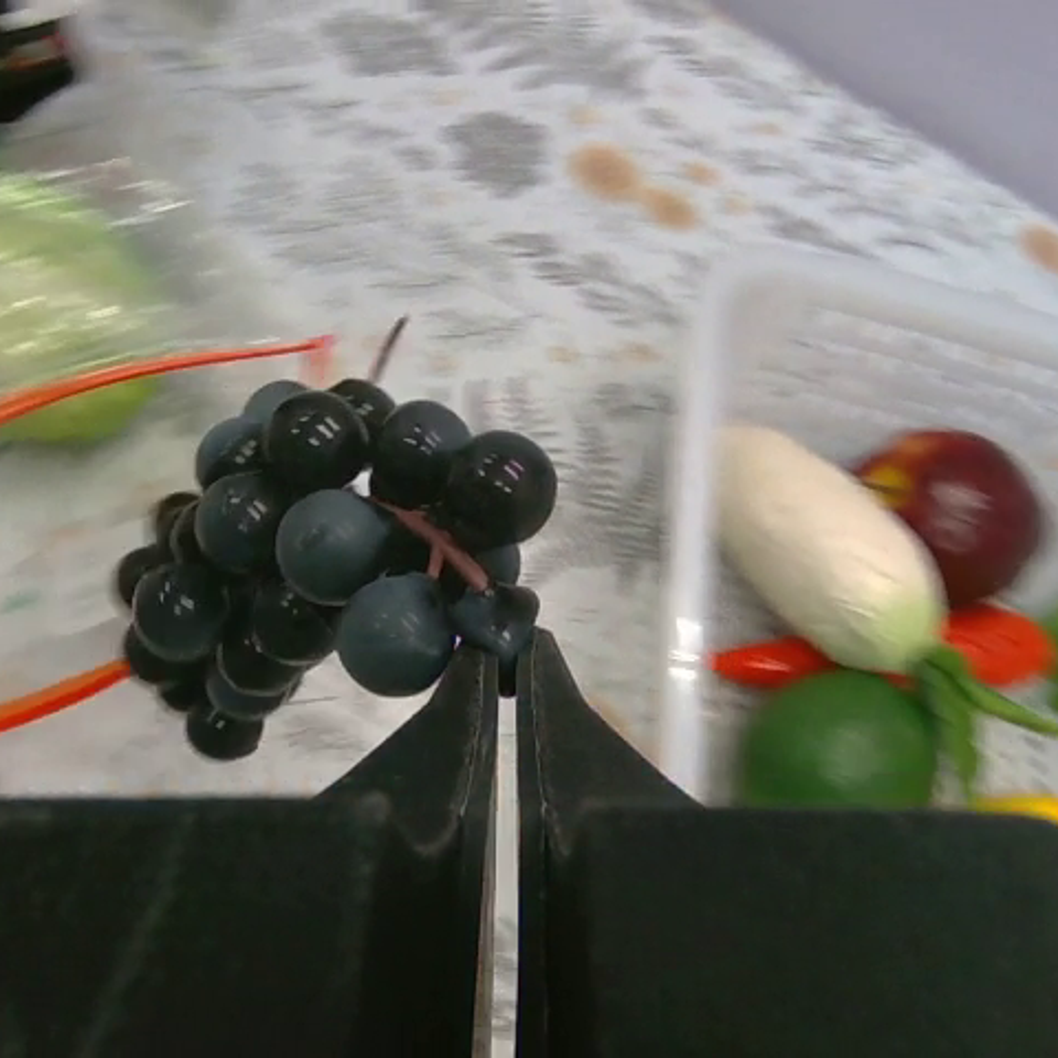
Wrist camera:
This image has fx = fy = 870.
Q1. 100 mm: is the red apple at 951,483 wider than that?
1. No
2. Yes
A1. 1

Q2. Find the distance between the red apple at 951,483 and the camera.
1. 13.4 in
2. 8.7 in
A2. 1

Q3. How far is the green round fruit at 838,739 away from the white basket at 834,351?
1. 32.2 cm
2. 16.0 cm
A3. 2

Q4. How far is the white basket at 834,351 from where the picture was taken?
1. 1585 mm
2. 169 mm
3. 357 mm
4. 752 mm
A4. 3

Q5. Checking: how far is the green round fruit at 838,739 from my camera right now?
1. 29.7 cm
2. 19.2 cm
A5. 1

